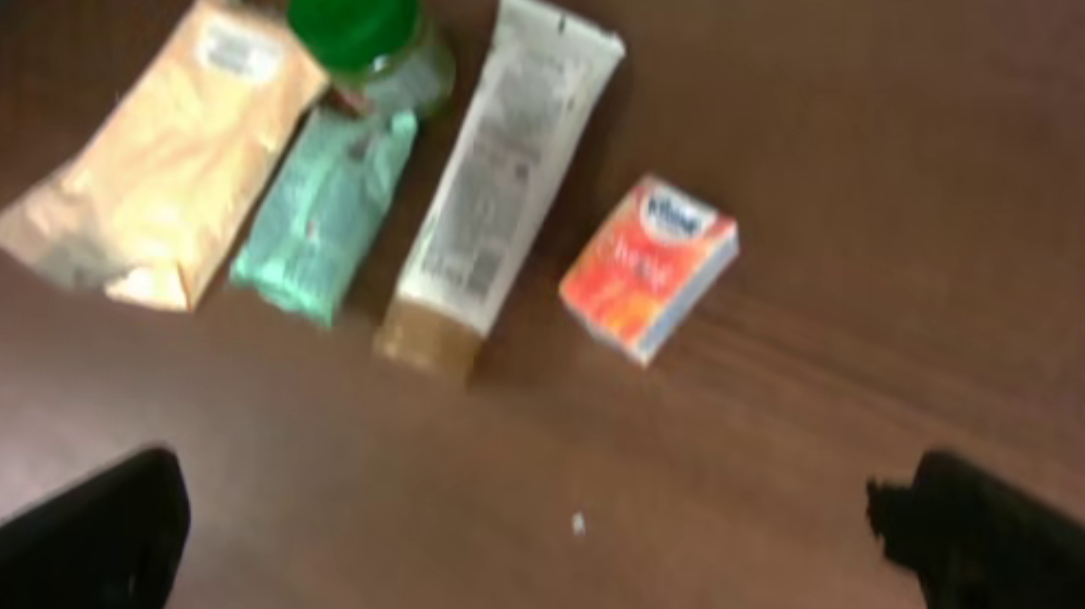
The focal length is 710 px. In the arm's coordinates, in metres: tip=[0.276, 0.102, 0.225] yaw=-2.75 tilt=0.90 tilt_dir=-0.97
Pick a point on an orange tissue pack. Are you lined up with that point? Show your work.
Orange tissue pack: pixel (663, 248)
Spot straight below the gripper: (676, 540)
Error right in the image ≈ 0.005 m
Error up in the image ≈ 0.122 m
Image right, in the arm's axes = (cos(yaw), sin(yaw)) = (cos(-2.75), sin(-2.75)) = (-0.924, -0.382)
Image up, in the arm's axes = (-sin(yaw), cos(yaw)) = (0.382, -0.924)
Move = error right × image right + error up × image up = 0.005 × (-0.924, -0.382) + 0.122 × (0.382, -0.924) = (0.042, -0.115) m
Goal = tip + move = (0.276, 0.102) + (0.042, -0.115) = (0.318, -0.013) m
Distance to move = √(0.042² + (-0.115)²) = 0.122 m
Lined up (within 0.02 m)? 0.122 ≥ 0.02, so no
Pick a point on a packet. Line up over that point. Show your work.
Packet: pixel (121, 228)
Spot straight below the gripper: (676, 540)
Error right in the image ≈ -0.332 m
Error up in the image ≈ 0.177 m
Image right, in the arm's axes = (cos(yaw), sin(yaw)) = (cos(-2.75), sin(-2.75)) = (-0.924, -0.382)
Image up, in the arm's axes = (-sin(yaw), cos(yaw)) = (0.382, -0.924)
Move = error right × image right + error up × image up = -0.332 × (-0.924, -0.382) + 0.177 × (0.382, -0.924) = (0.374, -0.037) m
Goal = tip + move = (0.276, 0.102) + (0.374, -0.037) = (0.650, 0.065) m
Distance to move = √(0.374² + (-0.037)²) = 0.376 m
Lined up to begin with (within 0.02 m)? 0.376 ≥ 0.02, so no
